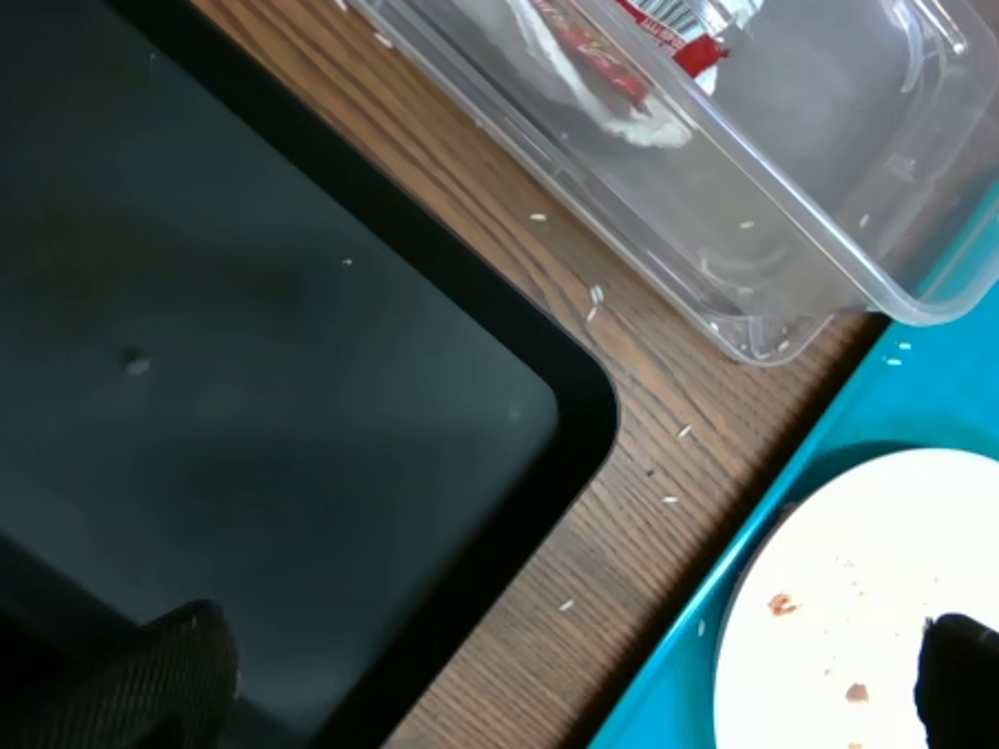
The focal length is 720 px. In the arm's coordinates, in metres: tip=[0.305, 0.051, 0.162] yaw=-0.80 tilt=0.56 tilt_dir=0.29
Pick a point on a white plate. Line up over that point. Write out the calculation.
White plate: at (933, 537)
Spot straight below the gripper: (445, 495)
Error right in the picture ≈ 0.201 m
Error up in the picture ≈ -0.021 m
Picture right, in the arm's axes = (cos(yaw), sin(yaw)) = (cos(-0.80), sin(-0.80)) = (0.697, -0.717)
Picture up, in the arm's axes = (-sin(yaw), cos(yaw)) = (0.717, 0.697)
Move = error right * picture right + error up * picture up = 0.201 * (0.697, -0.717) + (-0.021) * (0.717, 0.697) = (0.125, -0.159) m
Target = tip + move = (0.305, 0.051) + (0.125, -0.159) = (0.430, -0.108) m
Distance to move = sqrt(0.125^2 + (-0.159)^2) = 0.202 m
Lined up already (within 0.02 m)? 0.202 >= 0.02, so no
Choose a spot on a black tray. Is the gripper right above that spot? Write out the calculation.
Black tray: at (230, 398)
Spot straight below the gripper: (445, 495)
Error right in the picture ≈ -0.071 m
Error up in the picture ≈ 0.033 m
Picture right, in the arm's axes = (cos(yaw), sin(yaw)) = (cos(-0.80), sin(-0.80)) = (0.697, -0.717)
Picture up, in the arm's axes = (-sin(yaw), cos(yaw)) = (0.717, 0.697)
Move = error right * picture right + error up * picture up = -0.071 * (0.697, -0.717) + 0.033 * (0.717, 0.697) = (-0.026, 0.074) m
Target = tip + move = (0.305, 0.051) + (-0.026, 0.074) = (0.279, 0.125) m
Distance to move = sqrt((-0.026)^2 + 0.074^2) = 0.078 m
Lined up (within 0.02 m)? 0.078 >= 0.02, so no
